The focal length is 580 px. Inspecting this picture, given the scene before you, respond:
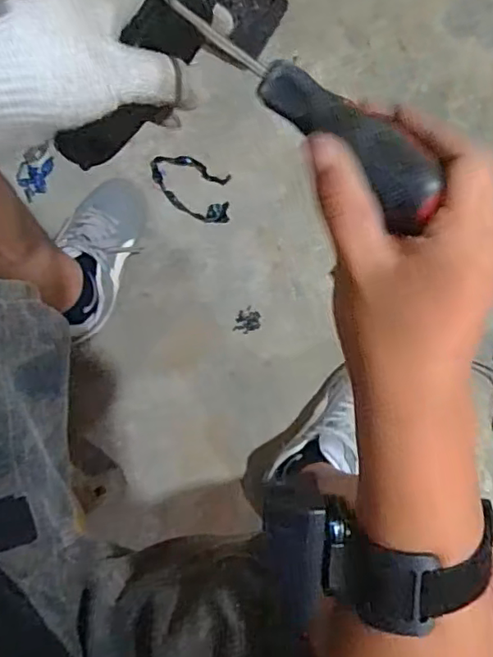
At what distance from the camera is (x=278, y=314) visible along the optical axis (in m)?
0.864

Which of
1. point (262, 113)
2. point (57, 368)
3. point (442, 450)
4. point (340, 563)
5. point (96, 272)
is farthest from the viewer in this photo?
point (262, 113)

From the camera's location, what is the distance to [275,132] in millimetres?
872

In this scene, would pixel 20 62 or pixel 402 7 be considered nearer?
pixel 20 62

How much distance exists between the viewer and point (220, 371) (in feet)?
2.832

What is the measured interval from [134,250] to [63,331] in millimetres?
289

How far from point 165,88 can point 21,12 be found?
81 mm

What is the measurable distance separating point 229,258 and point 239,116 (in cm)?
23.0

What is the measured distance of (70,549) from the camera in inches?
20.90

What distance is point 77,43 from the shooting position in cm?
27.8

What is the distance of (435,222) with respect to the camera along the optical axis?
221 mm

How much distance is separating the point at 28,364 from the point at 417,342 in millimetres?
397

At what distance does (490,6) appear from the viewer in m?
0.874

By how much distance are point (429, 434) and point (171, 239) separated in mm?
688

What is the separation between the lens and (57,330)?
577 millimetres

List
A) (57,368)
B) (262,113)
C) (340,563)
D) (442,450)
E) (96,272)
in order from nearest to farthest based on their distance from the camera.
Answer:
(442,450), (340,563), (57,368), (96,272), (262,113)

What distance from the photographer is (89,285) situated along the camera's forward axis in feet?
2.582

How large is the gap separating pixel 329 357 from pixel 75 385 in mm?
362

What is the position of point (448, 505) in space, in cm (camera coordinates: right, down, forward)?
(8.9, 7.6, 25.7)

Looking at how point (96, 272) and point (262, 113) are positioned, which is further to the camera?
point (262, 113)

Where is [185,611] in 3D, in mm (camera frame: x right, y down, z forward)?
(-39, 189, 424)

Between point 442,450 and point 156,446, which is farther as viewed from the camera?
point 156,446

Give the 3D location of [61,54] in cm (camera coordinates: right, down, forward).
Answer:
(-9.0, -13.4, 27.5)
